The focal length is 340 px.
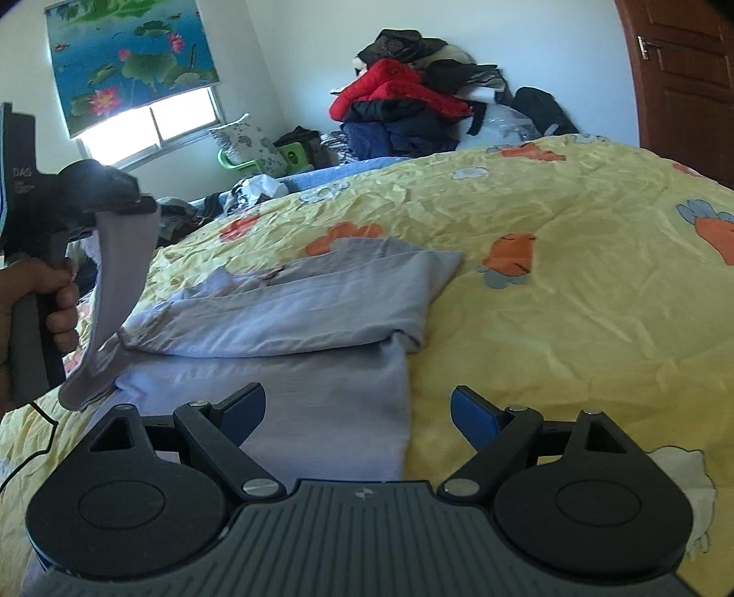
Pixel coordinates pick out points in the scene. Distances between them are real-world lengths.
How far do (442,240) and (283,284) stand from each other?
0.551 feet

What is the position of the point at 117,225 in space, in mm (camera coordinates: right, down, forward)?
(-181, -60, 201)

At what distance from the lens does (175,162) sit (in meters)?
1.93

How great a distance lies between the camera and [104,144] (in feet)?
4.98

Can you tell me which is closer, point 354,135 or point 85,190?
point 85,190

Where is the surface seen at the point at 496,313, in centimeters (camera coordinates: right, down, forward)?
(9.2, 0.5, 22.1)

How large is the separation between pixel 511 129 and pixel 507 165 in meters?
1.08

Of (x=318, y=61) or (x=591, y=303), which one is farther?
(x=318, y=61)

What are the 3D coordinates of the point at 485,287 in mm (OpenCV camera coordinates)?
(94, -14, 249)

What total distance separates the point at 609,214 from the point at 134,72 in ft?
8.53

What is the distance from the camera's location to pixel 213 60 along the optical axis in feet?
6.33

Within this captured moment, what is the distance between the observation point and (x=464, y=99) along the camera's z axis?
1.39 meters

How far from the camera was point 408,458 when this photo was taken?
15.3cm

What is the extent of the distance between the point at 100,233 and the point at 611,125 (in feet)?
6.98

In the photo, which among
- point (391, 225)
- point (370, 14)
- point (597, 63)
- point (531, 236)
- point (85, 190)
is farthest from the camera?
point (370, 14)

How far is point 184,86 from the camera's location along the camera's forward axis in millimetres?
1816

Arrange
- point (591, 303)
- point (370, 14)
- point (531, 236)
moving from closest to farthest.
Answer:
1. point (591, 303)
2. point (531, 236)
3. point (370, 14)

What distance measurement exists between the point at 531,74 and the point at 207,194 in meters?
2.20

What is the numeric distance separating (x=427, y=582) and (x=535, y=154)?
2.180 feet

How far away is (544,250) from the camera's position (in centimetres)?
26.3

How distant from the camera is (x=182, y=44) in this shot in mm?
1682

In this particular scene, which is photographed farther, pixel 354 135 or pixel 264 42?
pixel 264 42

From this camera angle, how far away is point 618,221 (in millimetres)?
265
